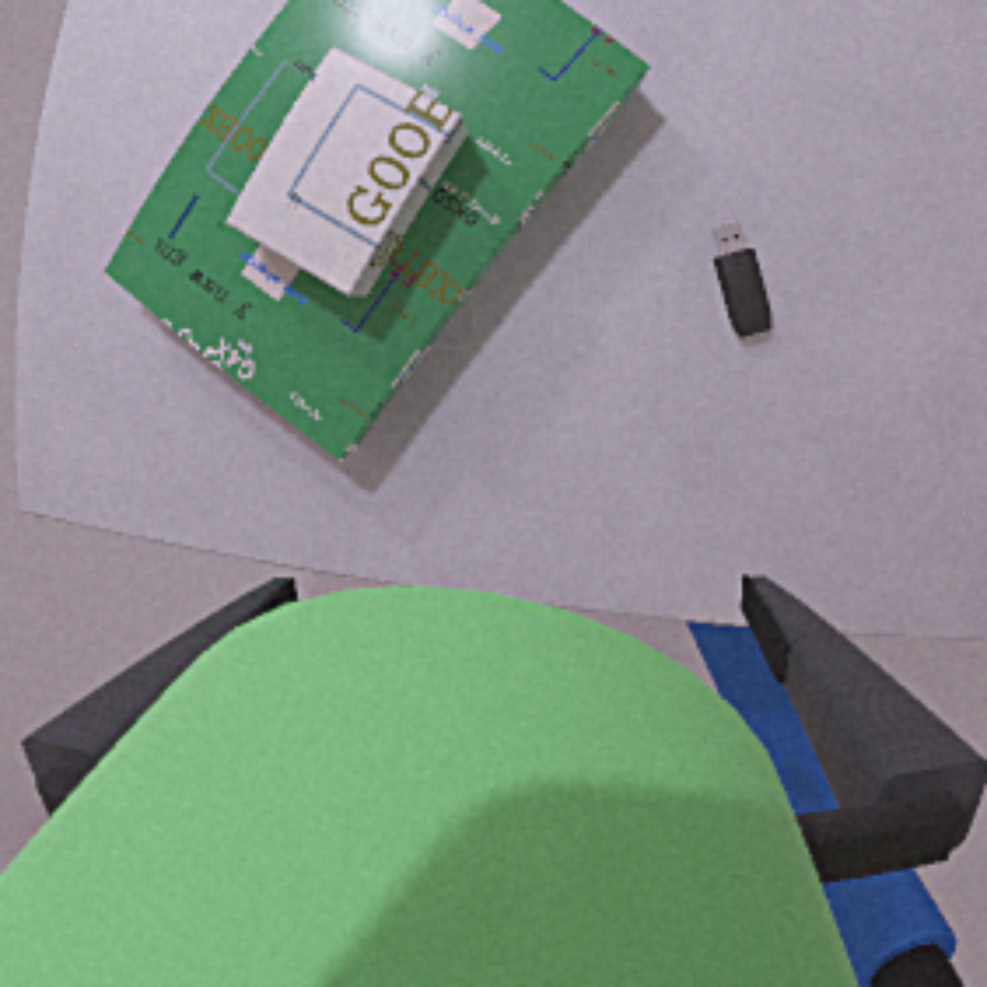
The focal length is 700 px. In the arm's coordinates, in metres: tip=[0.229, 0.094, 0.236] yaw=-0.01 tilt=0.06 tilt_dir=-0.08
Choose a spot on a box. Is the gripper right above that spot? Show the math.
Box: at (348, 173)
Where the gripper would land: (521, 457)
Offset right in the image ≈ -0.055 m
Offset up in the image ≈ 0.113 m
Image right, in the arm's axes = (cos(yaw), sin(yaw)) = (cos(-0.01), sin(-0.01)) = (1.000, -0.010)
Image up, in the arm's axes = (-sin(yaw), cos(yaw)) = (0.010, 1.000)
Move = offset right × image right + offset up × image up = -0.055 × (1.000, -0.010) + 0.113 × (0.010, 1.000) = (-0.054, 0.114) m
New position = tip + move = (0.229, 0.094) + (-0.054, 0.114) = (0.175, 0.208) m
Distance to move = √((-0.054)² + 0.114²) = 0.126 m
Lined up (within 0.02 m)? 0.126 ≥ 0.02, so no
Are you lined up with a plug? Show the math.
Plug: at (740, 281)
Where the gripper would land: (521, 457)
Offset right in the image ≈ 0.093 m
Offset up in the image ≈ 0.075 m
Image right, in the arm's axes = (cos(yaw), sin(yaw)) = (cos(-0.01), sin(-0.01)) = (1.000, -0.010)
Image up, in the arm's axes = (-sin(yaw), cos(yaw)) = (0.010, 1.000)
Move = offset right × image right + offset up × image up = 0.093 × (1.000, -0.010) + 0.075 × (0.010, 1.000) = (0.094, 0.074) m
New position = tip + move = (0.229, 0.094) + (0.094, 0.074) = (0.323, 0.168) m
Distance to move = √(0.094² + 0.074²) = 0.120 m
Lined up (within 0.02 m)? 0.120 ≥ 0.02, so no
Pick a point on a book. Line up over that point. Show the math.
Book: at (491, 180)
Where the gripper would land: (521, 457)
Offset right in the image ≈ -0.008 m
Offset up in the image ≈ 0.113 m
Image right, in the arm's axes = (cos(yaw), sin(yaw)) = (cos(-0.01), sin(-0.01)) = (1.000, -0.010)
Image up, in the arm's axes = (-sin(yaw), cos(yaw)) = (0.010, 1.000)
Move = offset right × image right + offset up × image up = -0.008 × (1.000, -0.010) + 0.113 × (0.010, 1.000) = (-0.007, 0.113) m
New position = tip + move = (0.229, 0.094) + (-0.007, 0.113) = (0.222, 0.207) m
Distance to move = √((-0.007)² + 0.113²) = 0.113 m
Lined up already (within 0.02 m)? 0.113 ≥ 0.02, so no
